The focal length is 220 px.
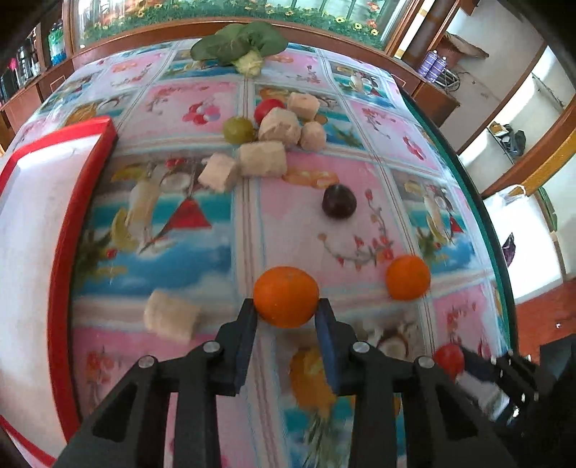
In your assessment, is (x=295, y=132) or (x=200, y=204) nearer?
(x=200, y=204)

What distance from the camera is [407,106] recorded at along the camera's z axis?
1.151 feet

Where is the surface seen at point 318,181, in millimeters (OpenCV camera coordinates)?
(29, -56, 181)

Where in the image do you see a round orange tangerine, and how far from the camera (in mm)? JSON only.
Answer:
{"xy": [287, 295], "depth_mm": 105}

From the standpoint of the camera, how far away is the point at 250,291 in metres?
0.13

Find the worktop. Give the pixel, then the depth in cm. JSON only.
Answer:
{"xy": [201, 252], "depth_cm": 13.4}

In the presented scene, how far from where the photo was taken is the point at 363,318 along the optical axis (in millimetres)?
141

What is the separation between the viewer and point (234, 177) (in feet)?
0.48

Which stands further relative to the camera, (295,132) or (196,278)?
(295,132)

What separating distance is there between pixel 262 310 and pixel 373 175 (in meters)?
0.17

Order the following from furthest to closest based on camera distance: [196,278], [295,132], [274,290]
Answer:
[295,132], [196,278], [274,290]

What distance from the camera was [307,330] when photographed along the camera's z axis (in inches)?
5.12

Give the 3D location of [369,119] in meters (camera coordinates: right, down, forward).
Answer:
(0.122, -0.184, 0.262)

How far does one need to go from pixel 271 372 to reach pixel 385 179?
20.5 cm

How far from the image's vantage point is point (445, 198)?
231 mm

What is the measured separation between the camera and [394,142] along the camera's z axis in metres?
0.25

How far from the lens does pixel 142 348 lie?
101 millimetres

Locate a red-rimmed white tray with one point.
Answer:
[31,224]

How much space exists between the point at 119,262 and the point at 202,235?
6.2cm

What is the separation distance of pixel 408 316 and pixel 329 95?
303mm
